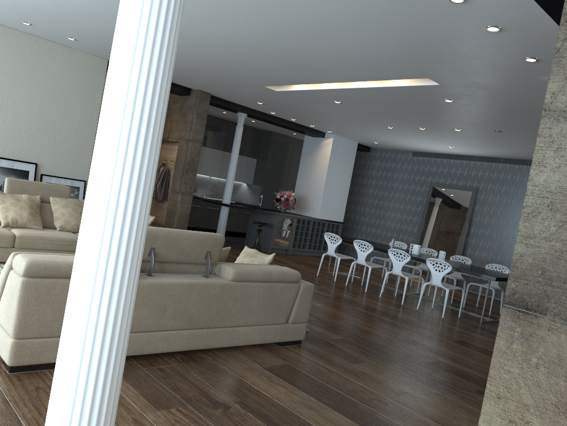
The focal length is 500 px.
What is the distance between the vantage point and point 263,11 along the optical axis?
15.5 feet

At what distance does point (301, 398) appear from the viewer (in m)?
3.47

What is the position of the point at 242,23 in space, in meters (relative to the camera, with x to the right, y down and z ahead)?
(-0.42, -1.93, 5.15)

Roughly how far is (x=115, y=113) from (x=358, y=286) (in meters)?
8.00

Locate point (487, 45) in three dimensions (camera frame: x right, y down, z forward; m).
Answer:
(1.82, -1.50, 4.52)

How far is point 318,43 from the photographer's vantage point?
5.36 metres

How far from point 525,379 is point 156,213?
8.76 meters

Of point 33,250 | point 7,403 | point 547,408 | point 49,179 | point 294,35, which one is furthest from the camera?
point 49,179

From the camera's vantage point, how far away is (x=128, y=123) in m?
1.29

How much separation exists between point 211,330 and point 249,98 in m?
6.21

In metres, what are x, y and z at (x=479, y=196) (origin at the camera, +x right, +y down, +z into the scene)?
(4.36, -0.37, 11.21)

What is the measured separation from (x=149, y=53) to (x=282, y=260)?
30.6 ft

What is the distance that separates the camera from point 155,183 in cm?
1025

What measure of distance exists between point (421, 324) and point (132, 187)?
597 centimetres

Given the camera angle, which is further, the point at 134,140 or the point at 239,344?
the point at 239,344

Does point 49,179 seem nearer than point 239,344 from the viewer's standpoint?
No

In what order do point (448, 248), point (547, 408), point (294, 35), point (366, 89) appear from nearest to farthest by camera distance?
1. point (547, 408)
2. point (294, 35)
3. point (366, 89)
4. point (448, 248)

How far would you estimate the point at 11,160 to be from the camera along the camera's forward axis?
24.6ft

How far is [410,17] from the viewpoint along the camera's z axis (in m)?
4.22

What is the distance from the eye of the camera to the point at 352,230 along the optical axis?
1372 cm

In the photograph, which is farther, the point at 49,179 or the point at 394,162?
the point at 394,162

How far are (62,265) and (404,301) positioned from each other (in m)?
6.20

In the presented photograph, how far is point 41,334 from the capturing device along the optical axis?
310cm
